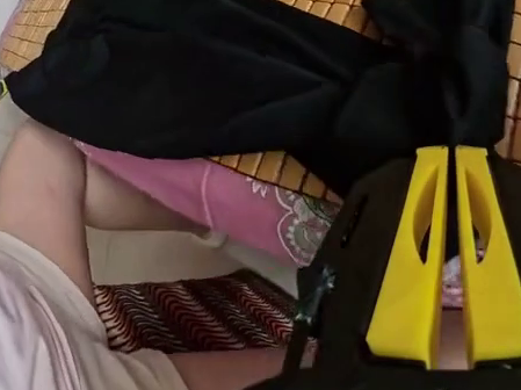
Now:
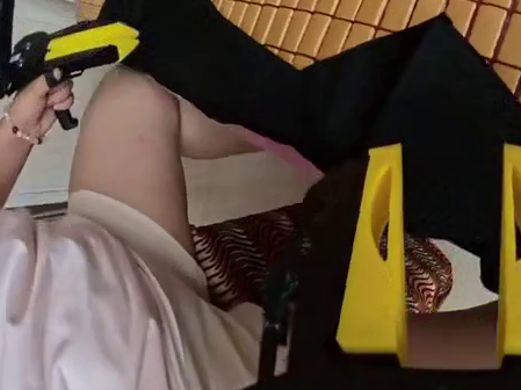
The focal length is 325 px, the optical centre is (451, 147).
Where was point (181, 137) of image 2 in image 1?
[85, 200]
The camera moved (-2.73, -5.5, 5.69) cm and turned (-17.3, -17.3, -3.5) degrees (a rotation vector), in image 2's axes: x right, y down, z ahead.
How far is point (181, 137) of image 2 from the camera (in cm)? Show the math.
In image 1: (85, 200)
Lens distortion: too large to triangulate
Estimated depth ≈ 40.3 cm
